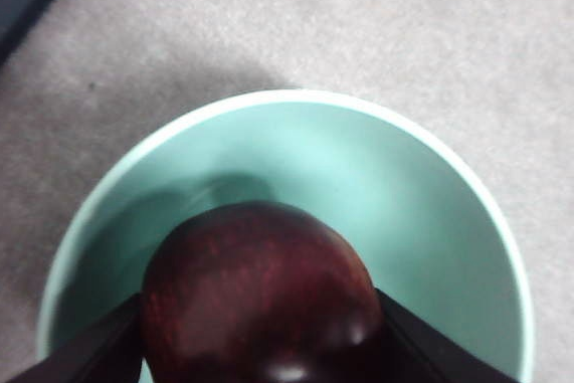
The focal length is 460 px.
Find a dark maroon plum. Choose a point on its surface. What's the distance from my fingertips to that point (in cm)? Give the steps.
Where the fingertips would meet: at (263, 304), depth ≈ 12.3 cm
Dark maroon plum: at (262, 319), depth ≈ 9.3 cm
Forward = object depth − fingertip depth = 9.3 − 12.3 = -3.0 cm
Right of the fingertips ≈ 0.0 cm
Down from the fingertips ≈ -0.4 cm
Straight-line distance = √(forward² + right² + down²) = √((-3.0)² + 0.0² + (-0.4)²) = 3.0 cm
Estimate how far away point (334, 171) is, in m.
0.15
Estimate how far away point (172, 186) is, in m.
0.14
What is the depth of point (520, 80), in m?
0.19
